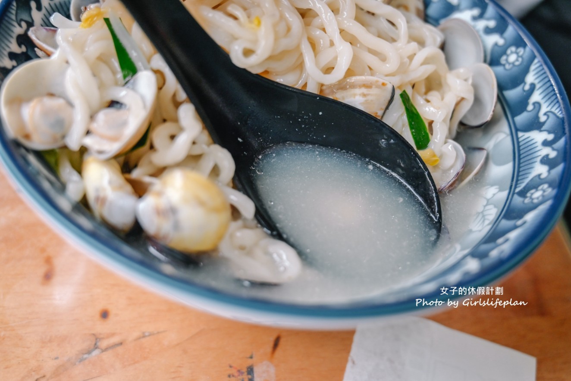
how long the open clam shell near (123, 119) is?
3.1 centimetres
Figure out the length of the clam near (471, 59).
4.6 centimetres
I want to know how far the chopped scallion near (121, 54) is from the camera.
18.9 centimetres
